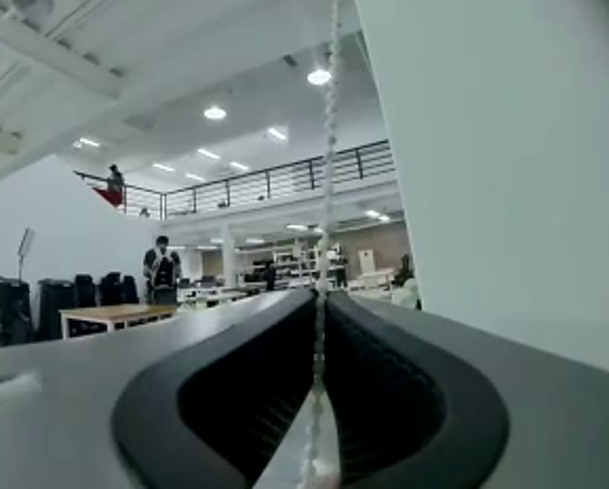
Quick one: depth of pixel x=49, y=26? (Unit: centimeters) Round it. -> 132 centimeters
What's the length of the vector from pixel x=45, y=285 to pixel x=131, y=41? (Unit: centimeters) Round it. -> 369 centimeters
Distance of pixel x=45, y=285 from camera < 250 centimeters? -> no
